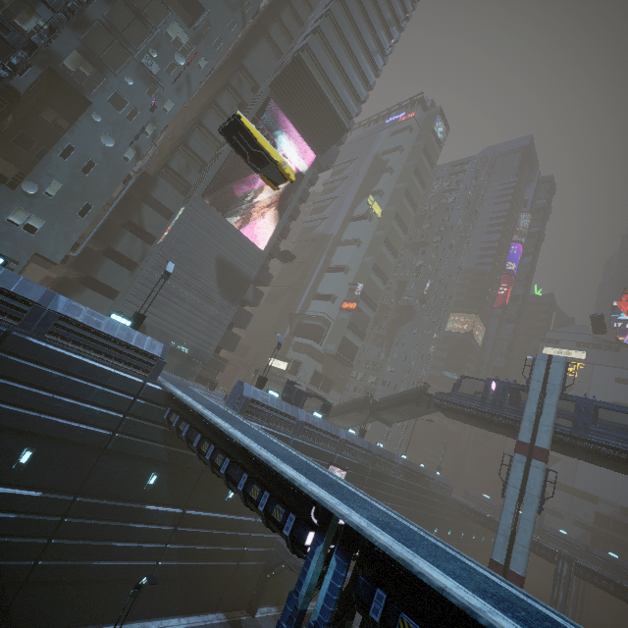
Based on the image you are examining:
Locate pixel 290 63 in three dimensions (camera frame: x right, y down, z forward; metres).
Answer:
(-2.36, -25.62, 32.09)

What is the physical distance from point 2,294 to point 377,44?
47949 millimetres

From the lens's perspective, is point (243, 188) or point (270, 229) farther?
point (243, 188)

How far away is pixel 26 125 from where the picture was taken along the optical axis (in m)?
25.2

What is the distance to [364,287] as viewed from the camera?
55.8m

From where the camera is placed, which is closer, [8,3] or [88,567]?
[88,567]

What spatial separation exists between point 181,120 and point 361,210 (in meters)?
33.8

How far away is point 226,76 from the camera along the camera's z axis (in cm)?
3728

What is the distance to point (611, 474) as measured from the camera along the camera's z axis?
223ft

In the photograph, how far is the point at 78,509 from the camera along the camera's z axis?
15.2 metres

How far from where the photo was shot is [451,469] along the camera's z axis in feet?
262

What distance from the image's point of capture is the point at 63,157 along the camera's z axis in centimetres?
2359

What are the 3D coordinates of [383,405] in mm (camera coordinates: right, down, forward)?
(8193, 10866, 37188)

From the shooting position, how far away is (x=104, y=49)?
2467cm

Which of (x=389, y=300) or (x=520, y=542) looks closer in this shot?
(x=520, y=542)

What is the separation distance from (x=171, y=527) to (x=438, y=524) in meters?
40.3

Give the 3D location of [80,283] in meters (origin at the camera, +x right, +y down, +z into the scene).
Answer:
(-20.28, -2.69, 27.33)

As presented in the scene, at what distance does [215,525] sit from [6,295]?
17347 mm

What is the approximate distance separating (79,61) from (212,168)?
11380 millimetres

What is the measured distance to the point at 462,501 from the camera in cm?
4959

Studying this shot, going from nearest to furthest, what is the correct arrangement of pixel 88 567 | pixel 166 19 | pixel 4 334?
pixel 4 334 < pixel 88 567 < pixel 166 19

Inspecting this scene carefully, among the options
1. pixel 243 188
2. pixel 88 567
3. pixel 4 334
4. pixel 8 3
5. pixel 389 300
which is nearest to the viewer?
pixel 4 334

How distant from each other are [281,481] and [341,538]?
2.59 metres
